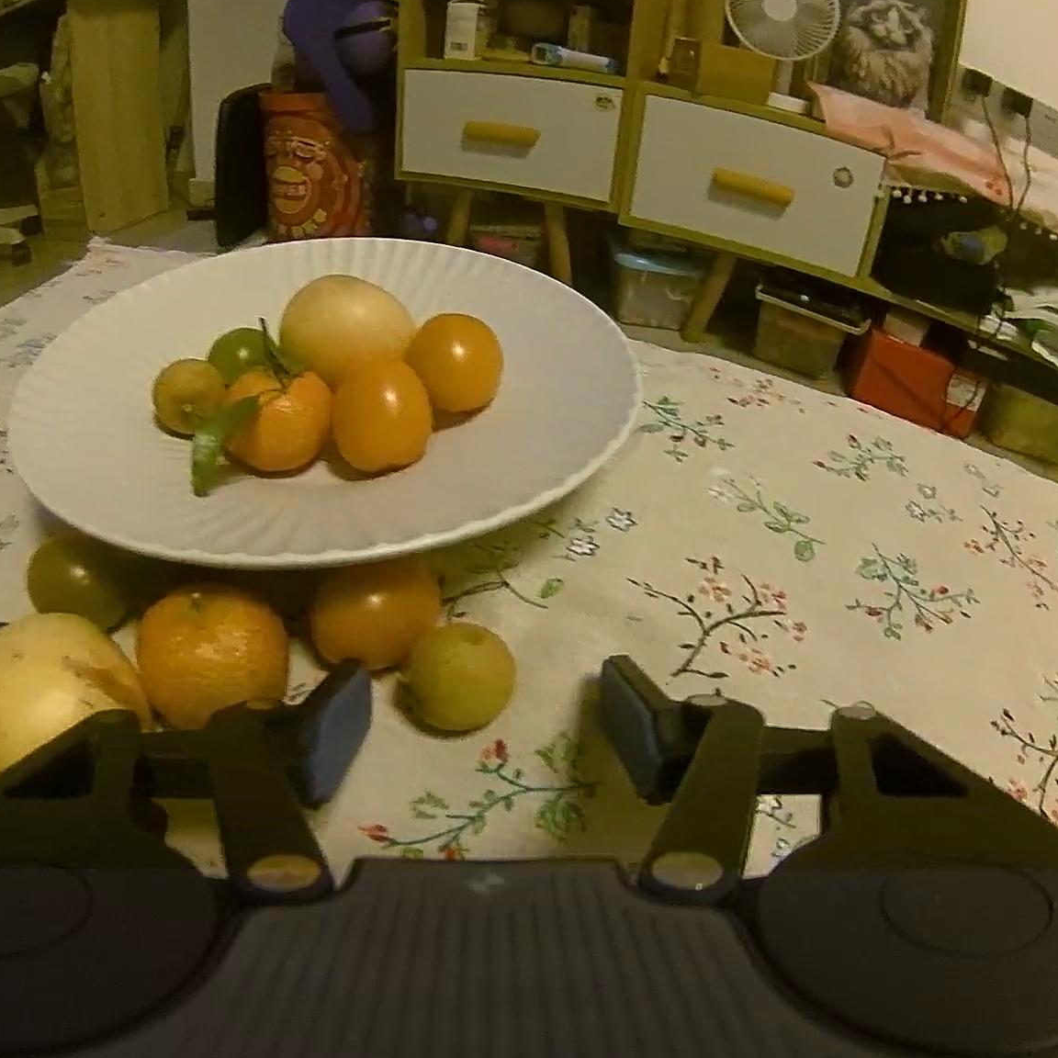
Toward which side of the frame must the orange fruit at <211, 644> be moved to get to the pale round fruit at <461, 664>? Say left or right.
right

Imagine someone sliding the pale round fruit at <461, 664> over to the floral cloth at <788, 548>. Right or left, in the image?
right

Is the pale round fruit at <461, 664> narrow enough for the robot's fingers, which open to 60 mm? (yes/no)
yes

